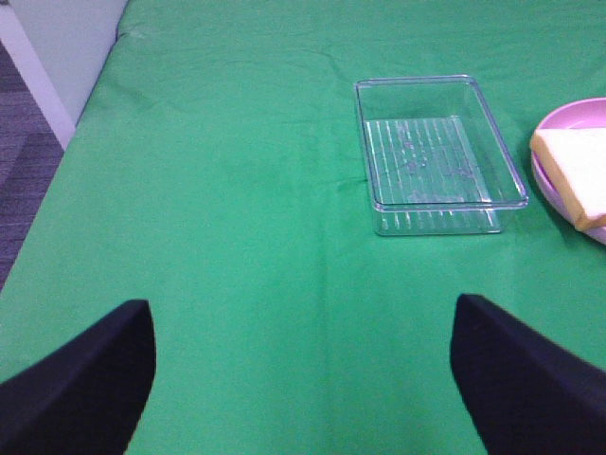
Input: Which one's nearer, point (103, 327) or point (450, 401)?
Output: point (103, 327)
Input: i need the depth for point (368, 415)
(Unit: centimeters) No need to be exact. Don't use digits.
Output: thirty-four centimetres
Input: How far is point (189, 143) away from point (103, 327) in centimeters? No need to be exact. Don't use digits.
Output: forty-six centimetres
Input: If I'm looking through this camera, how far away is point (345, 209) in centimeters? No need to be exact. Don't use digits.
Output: forty-seven centimetres
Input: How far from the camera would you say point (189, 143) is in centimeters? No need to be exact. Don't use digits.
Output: fifty-four centimetres
